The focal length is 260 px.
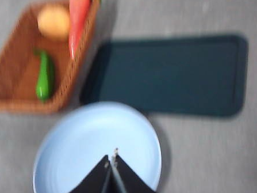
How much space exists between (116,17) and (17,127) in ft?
1.008

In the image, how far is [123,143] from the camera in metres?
0.400

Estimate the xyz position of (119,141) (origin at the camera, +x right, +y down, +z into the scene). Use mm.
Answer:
(-14, 71, 404)

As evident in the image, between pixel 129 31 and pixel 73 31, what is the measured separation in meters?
0.111

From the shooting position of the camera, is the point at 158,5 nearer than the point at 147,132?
No

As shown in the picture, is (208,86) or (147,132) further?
(208,86)

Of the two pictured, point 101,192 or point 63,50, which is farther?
point 63,50

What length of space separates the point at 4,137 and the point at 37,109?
126 mm

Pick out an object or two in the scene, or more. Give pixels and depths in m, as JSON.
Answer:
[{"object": "plate", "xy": [96, 141], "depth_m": 0.416}, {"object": "basket", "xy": [10, 97], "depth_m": 0.517}, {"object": "pepper", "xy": [44, 77], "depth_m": 0.470}, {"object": "dark tray", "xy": [170, 75], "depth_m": 0.441}]

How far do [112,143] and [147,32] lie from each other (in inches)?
9.31

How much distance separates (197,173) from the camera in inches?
13.61

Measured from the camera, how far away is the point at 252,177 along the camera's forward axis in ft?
1.067

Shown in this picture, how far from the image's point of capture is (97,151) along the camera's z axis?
1.330 ft

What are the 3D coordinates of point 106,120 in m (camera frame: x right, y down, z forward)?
(-0.037, 0.040, 0.422)

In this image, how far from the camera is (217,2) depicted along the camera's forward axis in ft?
1.657

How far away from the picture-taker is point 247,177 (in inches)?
12.85

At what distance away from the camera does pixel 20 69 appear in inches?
21.41

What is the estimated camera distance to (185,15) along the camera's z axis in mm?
512
